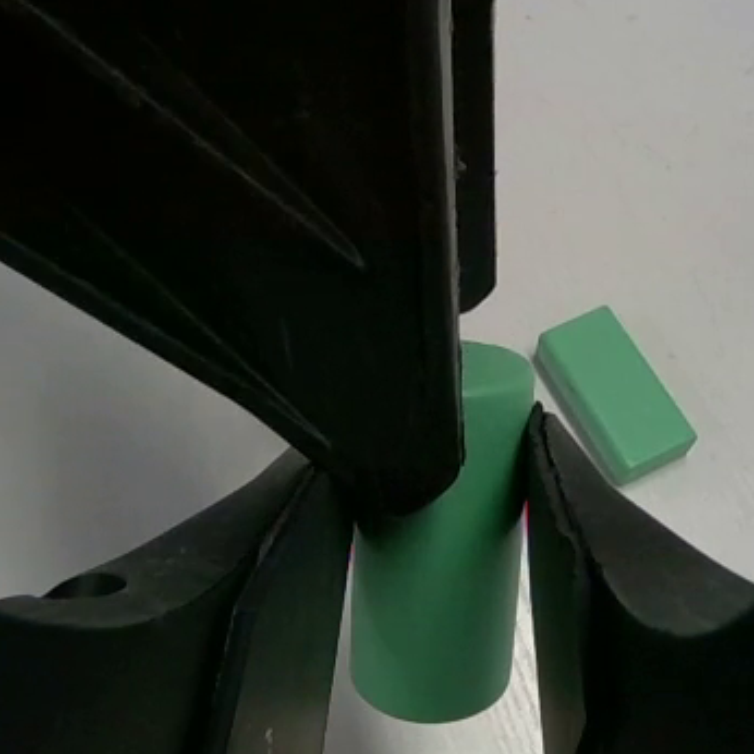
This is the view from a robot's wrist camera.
> Scanning this photo from bottom to top, which do you reach first, the green cylinder located at (436, 576) or the green block located at (591, 360)?
The green cylinder
> If the photo is rotated 180 degrees, on which side of the green block located at (591, 360) does the green cylinder located at (436, 576) appear, right or left?
Right
> To give the green block located at (591, 360) more sideways clearance from the green cylinder located at (436, 576), which way should the green block located at (591, 360) be slid in the image, left or right?
Right
> To bring the camera into contact with one of the green cylinder located at (436, 576) or the green block located at (591, 360), which needs less travel?
The green cylinder
